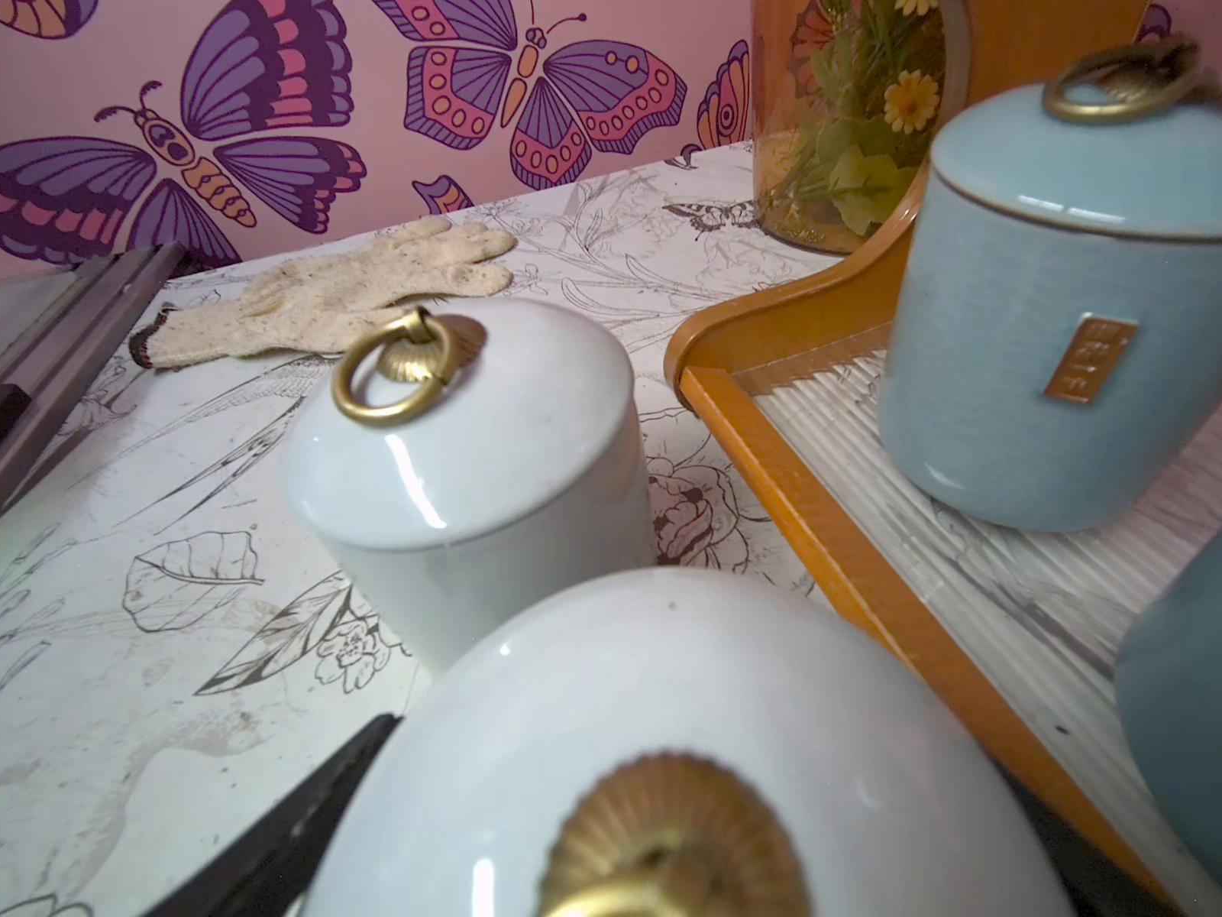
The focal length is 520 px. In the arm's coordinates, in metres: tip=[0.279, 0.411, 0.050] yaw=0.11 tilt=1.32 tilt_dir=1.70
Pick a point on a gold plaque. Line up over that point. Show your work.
Gold plaque: at (1091, 359)
Spot straight below the gripper: (670, 818)
Error right in the picture: about 0.097 m
Error up in the picture: about 0.057 m
Picture right, in the arm's axes = (cos(yaw), sin(yaw)) = (cos(0.11), sin(0.11)) = (0.994, 0.110)
Picture up, in the arm's axes = (-sin(yaw), cos(yaw)) = (-0.110, 0.994)
Move = error right * picture right + error up * picture up = 0.097 * (0.994, 0.110) + 0.057 * (-0.110, 0.994) = (0.090, 0.067) m
Goal = tip + move = (0.279, 0.411) + (0.090, 0.067) = (0.369, 0.478) m
Distance to move = sqrt(0.090^2 + 0.067^2) = 0.112 m
Already lined up (within 0.02 m)? 0.112 >= 0.02, so no
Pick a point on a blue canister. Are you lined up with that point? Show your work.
Blue canister: at (997, 262)
Spot straight below the gripper: (670, 818)
Error right in the picture: about 0.081 m
Error up in the picture: about 0.074 m
Picture right, in the arm's axes = (cos(yaw), sin(yaw)) = (cos(0.11), sin(0.11)) = (0.994, 0.110)
Picture up, in the arm's axes = (-sin(yaw), cos(yaw)) = (-0.110, 0.994)
Move = error right * picture right + error up * picture up = 0.081 * (0.994, 0.110) + 0.074 * (-0.110, 0.994) = (0.072, 0.082) m
Goal = tip + move = (0.279, 0.411) + (0.072, 0.082) = (0.351, 0.493) m
Distance to move = sqrt(0.072^2 + 0.082^2) = 0.109 m
Lined up (within 0.02 m)? 0.109 >= 0.02, so no
